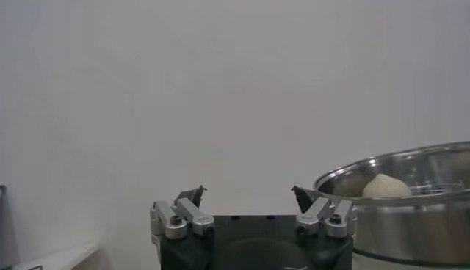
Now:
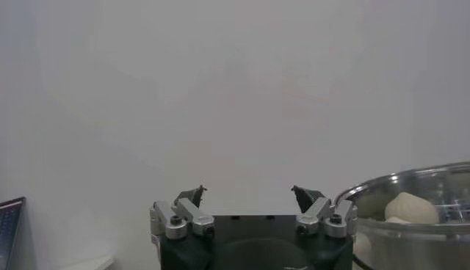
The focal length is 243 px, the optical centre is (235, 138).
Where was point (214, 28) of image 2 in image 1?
[199, 14]
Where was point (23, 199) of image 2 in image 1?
[3, 187]
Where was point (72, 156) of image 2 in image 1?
[53, 143]
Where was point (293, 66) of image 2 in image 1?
[278, 53]
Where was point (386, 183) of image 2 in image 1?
[365, 166]
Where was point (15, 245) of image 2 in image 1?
out of view
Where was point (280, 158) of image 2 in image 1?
[265, 145]
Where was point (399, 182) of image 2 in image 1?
[377, 165]
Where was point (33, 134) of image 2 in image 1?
[11, 120]
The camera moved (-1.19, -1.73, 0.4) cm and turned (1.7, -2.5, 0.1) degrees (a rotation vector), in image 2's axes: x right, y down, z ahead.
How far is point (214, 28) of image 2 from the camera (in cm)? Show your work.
Same point in image 1: (199, 14)
Lens distortion: small
With the camera's turn undone = (199, 14) rotated by (-1.7, 2.5, -0.1) degrees = (210, 24)
Parallax in x = 210 - 214 = -4 px, too small to triangulate
Depth: about 70.2 cm
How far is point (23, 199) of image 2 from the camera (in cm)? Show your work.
Same point in image 1: (3, 187)
Lens distortion: small
With the camera's turn undone = (3, 187) rotated by (-1.7, 2.5, -0.1) degrees = (21, 193)
Parallax in y = 193 - 199 = -6 px, too small to triangulate
Depth: about 72.3 cm
